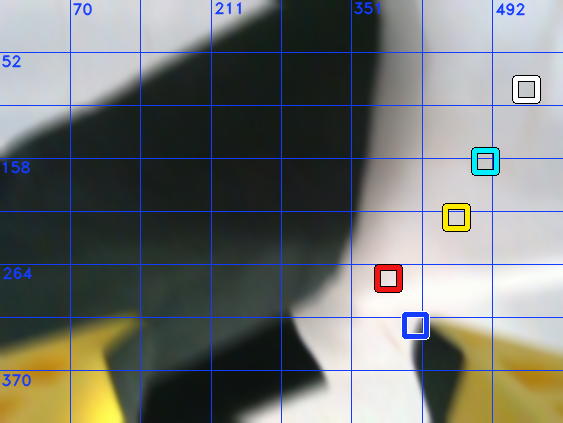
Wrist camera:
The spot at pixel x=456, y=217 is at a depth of 19.0 cm.
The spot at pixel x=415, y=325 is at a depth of 22.7 cm.
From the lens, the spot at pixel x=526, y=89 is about 15.6 cm away.
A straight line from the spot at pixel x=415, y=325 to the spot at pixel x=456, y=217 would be 8.1 cm long.
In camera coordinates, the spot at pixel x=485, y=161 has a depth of 17.4 cm.
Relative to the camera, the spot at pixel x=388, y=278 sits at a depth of 22.5 cm.
